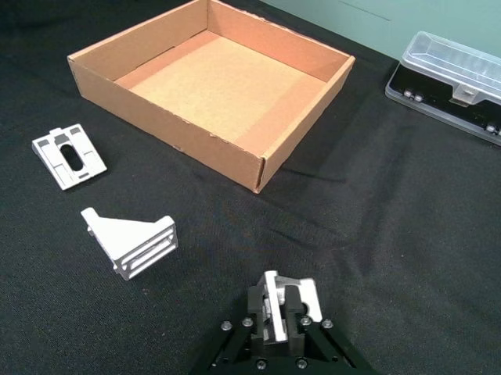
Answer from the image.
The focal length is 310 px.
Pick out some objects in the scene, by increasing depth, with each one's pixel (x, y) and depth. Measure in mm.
1. clear plastic case: [455, 84]; 325 mm
2. cardboard box: [233, 91]; 332 mm

